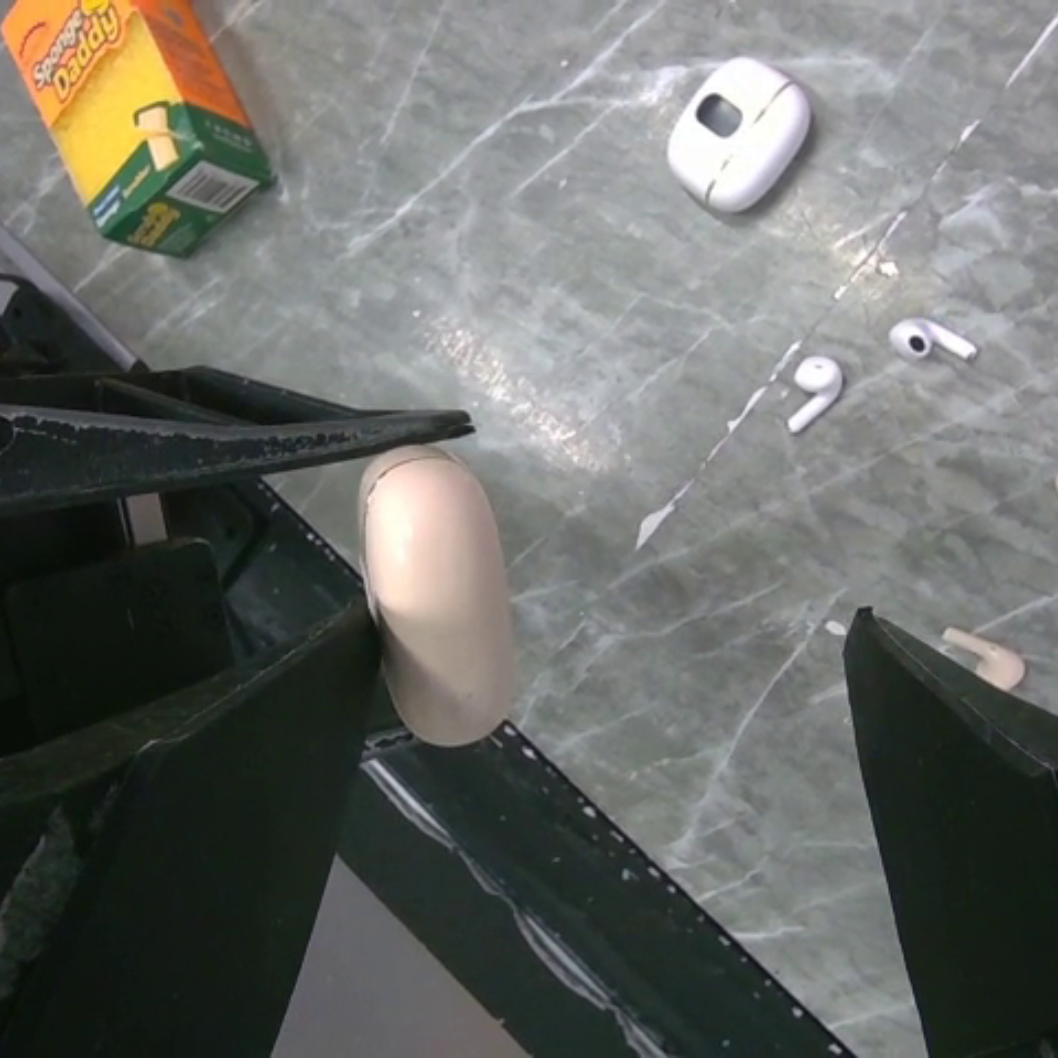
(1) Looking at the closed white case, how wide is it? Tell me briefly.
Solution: About 4.5 cm, judging by the image.
